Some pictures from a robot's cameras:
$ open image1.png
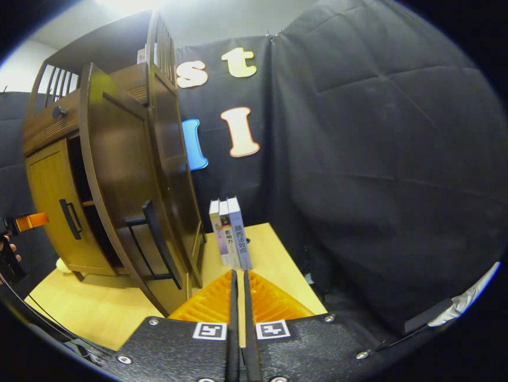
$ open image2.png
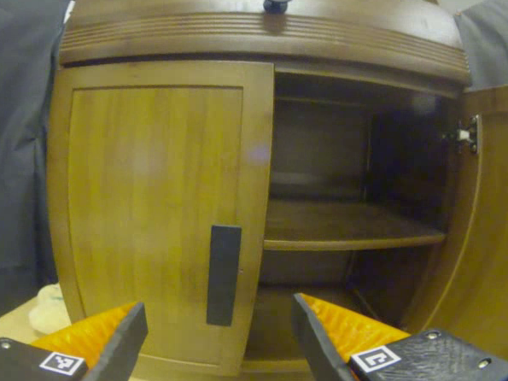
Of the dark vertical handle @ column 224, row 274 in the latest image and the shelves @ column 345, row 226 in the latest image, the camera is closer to the dark vertical handle.
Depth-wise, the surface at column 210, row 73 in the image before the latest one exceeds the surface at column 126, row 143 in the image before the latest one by 27.4 inches.
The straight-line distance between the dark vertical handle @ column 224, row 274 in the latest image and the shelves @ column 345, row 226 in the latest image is 8.0 inches.
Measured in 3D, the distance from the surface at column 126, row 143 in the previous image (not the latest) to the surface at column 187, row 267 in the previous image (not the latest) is 15.0 inches.
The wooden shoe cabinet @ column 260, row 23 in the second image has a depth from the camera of 10.6 inches.
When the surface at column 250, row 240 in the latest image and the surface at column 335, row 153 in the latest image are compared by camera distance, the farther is the surface at column 335, row 153 in the latest image.
